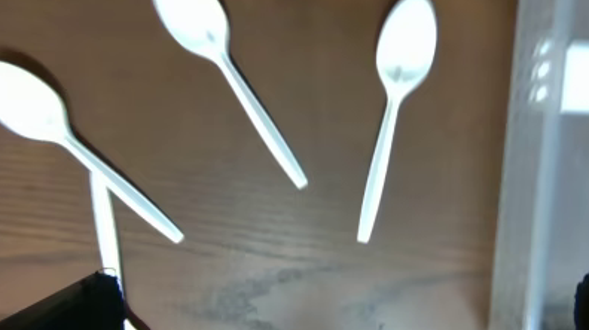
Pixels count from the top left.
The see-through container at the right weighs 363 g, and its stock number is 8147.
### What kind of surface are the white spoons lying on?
A brown wood-look surface

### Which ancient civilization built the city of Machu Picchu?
The Inca

### depth from camera for the surface at (232, 193)
(Unit: inches)
13.3 inches.

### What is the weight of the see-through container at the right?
The see-through container weighs 363 g.

### Find the depth of the surface at (384, 168). (Unit: inches)
13.0 inches.

### Give me the depth of the spoons at (402, 51). (Unit: inches)
12.2 inches.

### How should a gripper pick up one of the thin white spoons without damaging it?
Grip the handle gently

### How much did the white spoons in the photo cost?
The photo doesn't show what the spoons cost, so I can't tell.

